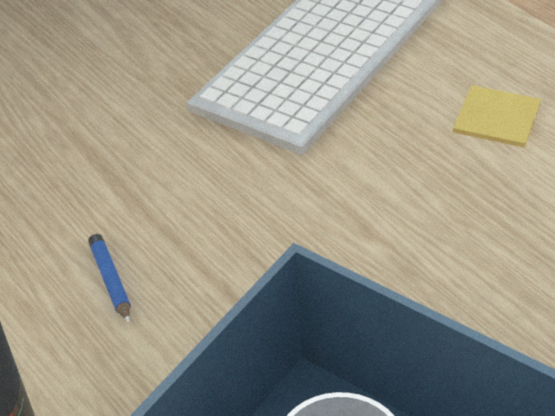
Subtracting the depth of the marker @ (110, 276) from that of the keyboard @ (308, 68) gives 18 cm.
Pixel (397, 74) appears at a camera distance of 105 cm.
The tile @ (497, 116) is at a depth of 99 cm.
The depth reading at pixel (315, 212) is 92 cm.
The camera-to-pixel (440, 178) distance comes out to 94 cm.
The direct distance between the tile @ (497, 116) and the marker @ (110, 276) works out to 39 cm.
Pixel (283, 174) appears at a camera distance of 95 cm.
